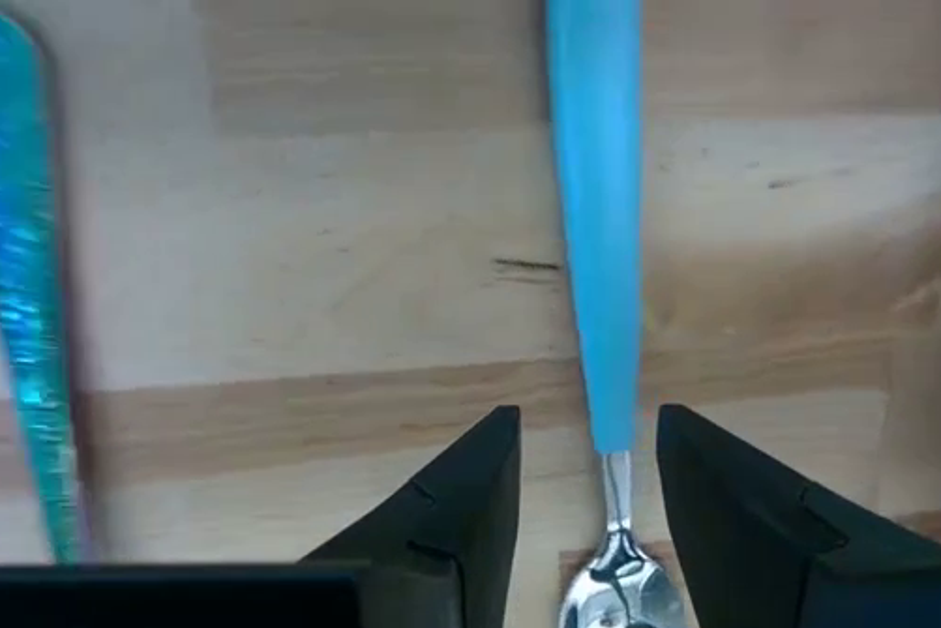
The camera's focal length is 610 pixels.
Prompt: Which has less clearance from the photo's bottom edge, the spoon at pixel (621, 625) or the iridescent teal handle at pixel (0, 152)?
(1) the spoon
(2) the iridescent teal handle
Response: 1

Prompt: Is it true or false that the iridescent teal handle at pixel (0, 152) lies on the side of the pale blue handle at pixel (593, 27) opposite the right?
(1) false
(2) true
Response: 2

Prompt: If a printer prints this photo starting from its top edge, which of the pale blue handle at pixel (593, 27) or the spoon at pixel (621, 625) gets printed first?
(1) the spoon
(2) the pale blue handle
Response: 2

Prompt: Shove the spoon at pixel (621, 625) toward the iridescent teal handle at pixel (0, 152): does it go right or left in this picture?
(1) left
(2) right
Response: 1

